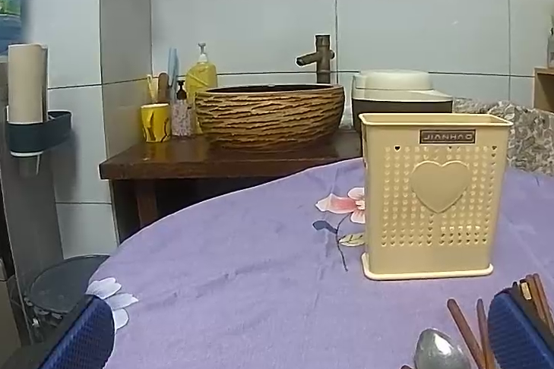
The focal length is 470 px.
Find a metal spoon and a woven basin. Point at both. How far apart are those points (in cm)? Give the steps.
Metal spoon: pixel (441, 362), depth ≈ 28.3 cm
Woven basin: pixel (280, 115), depth ≈ 103.3 cm
Difference across the image ≈ 27.4 cm
Depth difference = 103.3 − 28.3 = 75.0 cm
Total distance = √(difference across the image² + depth difference²) = √(27.4² + 75.0²) = 79.8 cm
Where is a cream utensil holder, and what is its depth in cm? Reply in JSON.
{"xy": [436, 170], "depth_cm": 41.0}
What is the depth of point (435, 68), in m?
1.439
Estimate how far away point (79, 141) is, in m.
1.060
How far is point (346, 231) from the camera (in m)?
0.564
